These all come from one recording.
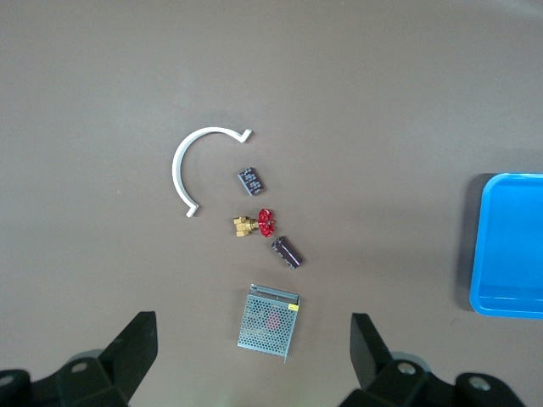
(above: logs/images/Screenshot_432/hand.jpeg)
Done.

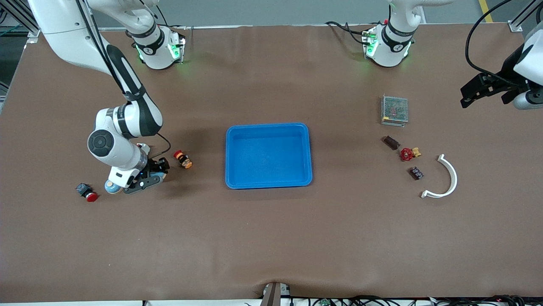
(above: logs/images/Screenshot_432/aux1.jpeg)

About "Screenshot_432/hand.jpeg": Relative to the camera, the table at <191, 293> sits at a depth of 669 millimeters.
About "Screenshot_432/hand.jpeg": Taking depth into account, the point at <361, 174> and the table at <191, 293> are 412 millimeters apart.
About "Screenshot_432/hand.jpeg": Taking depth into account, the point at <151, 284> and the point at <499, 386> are 668 millimeters apart.
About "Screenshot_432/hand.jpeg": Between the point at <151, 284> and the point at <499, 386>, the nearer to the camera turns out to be the point at <499, 386>.
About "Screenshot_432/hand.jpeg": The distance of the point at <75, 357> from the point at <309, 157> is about 655 millimeters.
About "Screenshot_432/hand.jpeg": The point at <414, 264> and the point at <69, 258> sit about 694 millimeters from each other.
